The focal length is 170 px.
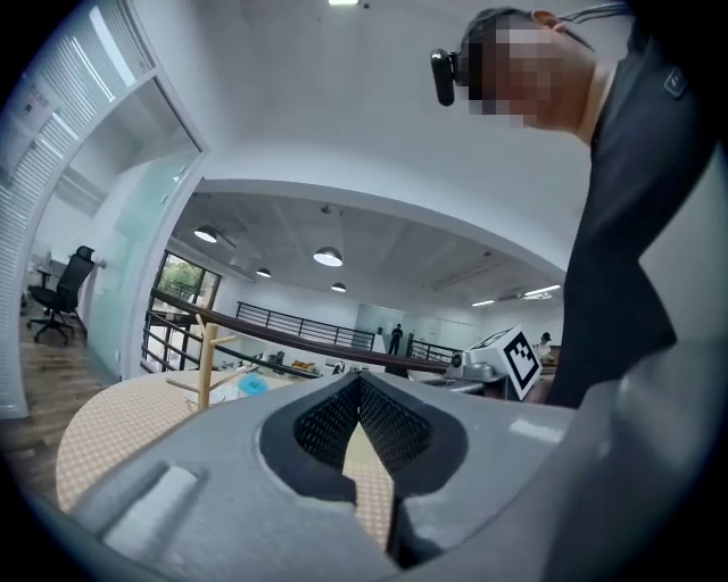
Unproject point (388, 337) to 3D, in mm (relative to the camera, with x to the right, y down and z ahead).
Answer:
(1160, 1989, 6824)

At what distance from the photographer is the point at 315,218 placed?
156.83 inches

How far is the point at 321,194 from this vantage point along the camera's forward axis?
1.36 m

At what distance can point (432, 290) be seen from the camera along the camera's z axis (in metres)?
6.97

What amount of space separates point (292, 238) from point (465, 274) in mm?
5558

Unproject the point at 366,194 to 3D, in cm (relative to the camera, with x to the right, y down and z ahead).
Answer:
(5.5, -75.4, 127.8)

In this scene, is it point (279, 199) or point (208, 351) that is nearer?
point (208, 351)

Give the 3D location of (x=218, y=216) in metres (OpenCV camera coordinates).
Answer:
(-3.803, -1.949, 3.668)

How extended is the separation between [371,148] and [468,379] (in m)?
1.88

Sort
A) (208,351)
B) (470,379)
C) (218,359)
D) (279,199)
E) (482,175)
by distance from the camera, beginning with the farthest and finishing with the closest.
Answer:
(218,359) > (279,199) > (482,175) > (208,351) > (470,379)

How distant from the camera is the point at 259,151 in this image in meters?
1.29

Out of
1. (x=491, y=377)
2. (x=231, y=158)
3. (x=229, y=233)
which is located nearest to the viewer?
(x=491, y=377)

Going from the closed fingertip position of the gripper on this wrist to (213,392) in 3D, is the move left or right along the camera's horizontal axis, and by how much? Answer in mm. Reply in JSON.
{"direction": "left", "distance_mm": 556}

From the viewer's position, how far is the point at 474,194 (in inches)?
54.01

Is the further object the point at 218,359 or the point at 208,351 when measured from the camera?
the point at 218,359

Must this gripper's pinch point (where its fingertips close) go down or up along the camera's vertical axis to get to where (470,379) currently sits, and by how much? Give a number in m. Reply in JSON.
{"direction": "down", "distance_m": 0.049}

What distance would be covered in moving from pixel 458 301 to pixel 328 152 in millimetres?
7561

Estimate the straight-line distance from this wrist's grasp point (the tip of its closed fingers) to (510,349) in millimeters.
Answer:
156

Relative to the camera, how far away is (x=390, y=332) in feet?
22.47

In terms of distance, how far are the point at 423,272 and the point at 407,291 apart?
1289 millimetres

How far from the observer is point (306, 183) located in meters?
1.25

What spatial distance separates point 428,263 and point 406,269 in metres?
0.95

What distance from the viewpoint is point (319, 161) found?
4.256 ft

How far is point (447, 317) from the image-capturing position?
22.499 ft

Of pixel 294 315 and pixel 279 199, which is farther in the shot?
pixel 294 315

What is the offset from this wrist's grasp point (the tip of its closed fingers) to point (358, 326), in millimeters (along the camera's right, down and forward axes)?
(-56, 1485, 6672)

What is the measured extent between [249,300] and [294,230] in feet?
12.52
